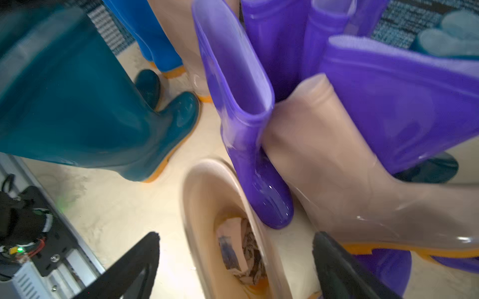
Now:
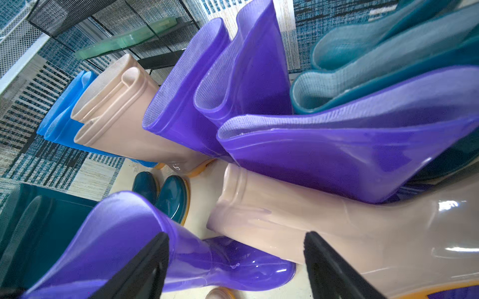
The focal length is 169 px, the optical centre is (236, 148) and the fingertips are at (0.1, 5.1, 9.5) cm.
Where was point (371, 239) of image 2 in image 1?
[373, 194]
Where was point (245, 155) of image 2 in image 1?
[341, 74]
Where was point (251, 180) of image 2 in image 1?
[332, 98]
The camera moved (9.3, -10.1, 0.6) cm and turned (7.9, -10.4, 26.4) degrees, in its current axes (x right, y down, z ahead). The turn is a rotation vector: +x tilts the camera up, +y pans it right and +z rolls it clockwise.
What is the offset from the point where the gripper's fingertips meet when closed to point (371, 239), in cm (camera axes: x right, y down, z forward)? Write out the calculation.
Match in image 1: (373, 194)
Lens distortion: small
Corrected for the turn = (373, 194) rotated by (-7.9, 10.4, -26.4) degrees = (451, 141)
Shift in y = 141 − 239 = -98 px
Pixels from centre = 141 − 148 = -7 px
Depth = (focal length × move down − pixels from centre × move ahead) / shift = (169 × (-10.1) − (-7) × 0.6) / (-98) = (-1706.9 − (-4.2)) / (-98) = -1702.7 / (-98) = 17.4 cm
Right of the camera ≈ 14.0 cm
Down from the camera ≈ 8.8 cm
From the fingertips = (right, down, depth) − fingertips = (14.0, 8.8, 17.4) − (0.1, 5.1, 9.5) = (13.9, 3.7, 7.9) cm
If I closed now, would that point be between the fingertips? no
